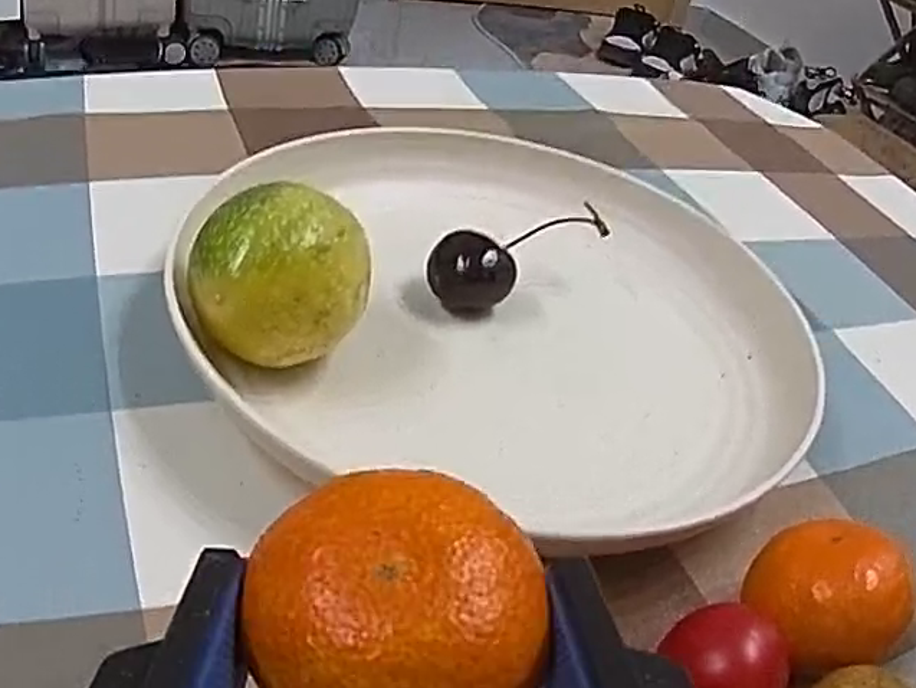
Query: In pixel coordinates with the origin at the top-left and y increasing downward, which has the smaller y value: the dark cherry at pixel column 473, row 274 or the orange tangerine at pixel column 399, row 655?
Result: the dark cherry
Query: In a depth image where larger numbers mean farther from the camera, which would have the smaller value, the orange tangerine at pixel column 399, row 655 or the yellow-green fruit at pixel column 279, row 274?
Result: the orange tangerine
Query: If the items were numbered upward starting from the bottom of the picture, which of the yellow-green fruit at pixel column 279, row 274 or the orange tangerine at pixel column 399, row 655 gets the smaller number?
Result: the orange tangerine
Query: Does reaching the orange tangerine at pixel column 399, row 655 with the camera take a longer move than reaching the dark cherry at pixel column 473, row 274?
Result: no
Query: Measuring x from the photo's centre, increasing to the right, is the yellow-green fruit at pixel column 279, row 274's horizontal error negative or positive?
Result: negative
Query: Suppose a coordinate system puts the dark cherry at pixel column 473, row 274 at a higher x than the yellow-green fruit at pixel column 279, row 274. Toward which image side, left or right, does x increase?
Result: right
